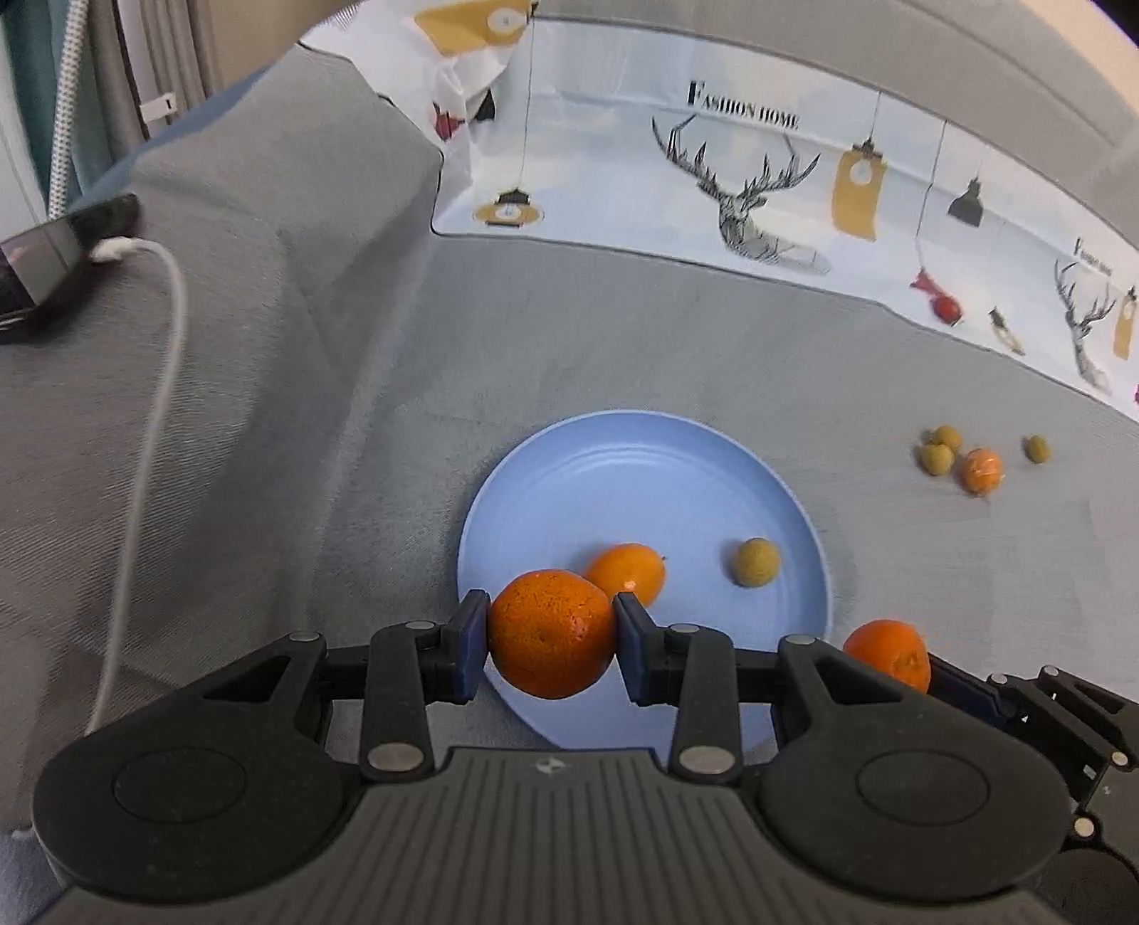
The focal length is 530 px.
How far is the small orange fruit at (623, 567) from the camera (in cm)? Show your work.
True size ≈ 3.3 cm
Opposite edges: (604, 551), (656, 596)
Size in pixels = √((656 - 604)² + (596 - 551)²) = 69 px
Depth = focal length × true size / size in pixels = 530 × 3.3 / 69 = 25.3 cm
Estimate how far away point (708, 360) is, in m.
0.361
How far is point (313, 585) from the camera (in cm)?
24.5
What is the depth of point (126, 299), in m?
0.138
